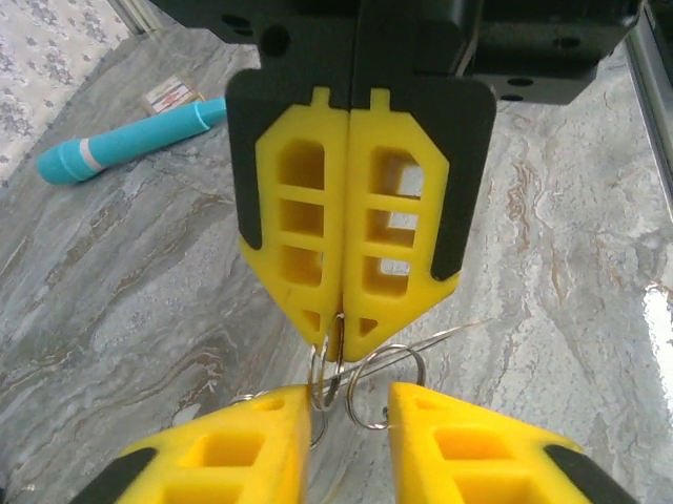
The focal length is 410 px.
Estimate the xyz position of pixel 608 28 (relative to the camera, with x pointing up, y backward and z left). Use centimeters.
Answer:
(4.5, -8.1, -5.3)

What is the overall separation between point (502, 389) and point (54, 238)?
45.9cm

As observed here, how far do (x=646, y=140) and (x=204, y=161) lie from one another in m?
0.379

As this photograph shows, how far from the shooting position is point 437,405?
7.9 cm

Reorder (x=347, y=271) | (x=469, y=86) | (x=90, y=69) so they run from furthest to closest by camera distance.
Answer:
(x=90, y=69), (x=347, y=271), (x=469, y=86)

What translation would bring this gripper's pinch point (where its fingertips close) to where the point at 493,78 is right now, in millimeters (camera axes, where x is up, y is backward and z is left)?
(80, -12, -38)

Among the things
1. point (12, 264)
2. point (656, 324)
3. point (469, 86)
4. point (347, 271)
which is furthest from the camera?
point (12, 264)

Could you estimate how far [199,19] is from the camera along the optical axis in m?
0.091

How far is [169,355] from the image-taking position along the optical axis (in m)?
0.303

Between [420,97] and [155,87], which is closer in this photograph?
[420,97]

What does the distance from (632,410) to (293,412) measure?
195 mm

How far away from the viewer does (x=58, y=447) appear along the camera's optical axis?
0.290 m

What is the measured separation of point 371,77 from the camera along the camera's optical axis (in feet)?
0.241

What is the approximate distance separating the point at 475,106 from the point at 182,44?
0.669 m

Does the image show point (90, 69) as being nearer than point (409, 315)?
No

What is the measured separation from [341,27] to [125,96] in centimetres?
61.7

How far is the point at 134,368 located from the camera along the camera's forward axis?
30.7 cm

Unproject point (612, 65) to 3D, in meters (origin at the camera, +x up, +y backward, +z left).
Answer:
(0.147, -0.320, -0.213)

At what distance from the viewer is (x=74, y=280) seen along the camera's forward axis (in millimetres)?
387

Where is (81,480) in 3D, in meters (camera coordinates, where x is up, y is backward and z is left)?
(-0.151, -0.270, 0.172)

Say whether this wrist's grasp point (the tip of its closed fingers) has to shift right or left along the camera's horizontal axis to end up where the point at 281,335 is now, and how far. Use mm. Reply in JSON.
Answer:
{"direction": "left", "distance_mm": 42}

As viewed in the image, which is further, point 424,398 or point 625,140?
point 625,140

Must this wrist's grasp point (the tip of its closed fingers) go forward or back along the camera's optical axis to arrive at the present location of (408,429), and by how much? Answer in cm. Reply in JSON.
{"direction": "back", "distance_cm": 2.1}

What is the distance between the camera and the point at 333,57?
0.076 metres

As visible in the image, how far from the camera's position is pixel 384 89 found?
0.074m

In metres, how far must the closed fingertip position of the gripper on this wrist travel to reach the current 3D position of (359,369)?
0.156

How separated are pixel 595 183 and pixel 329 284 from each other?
250mm
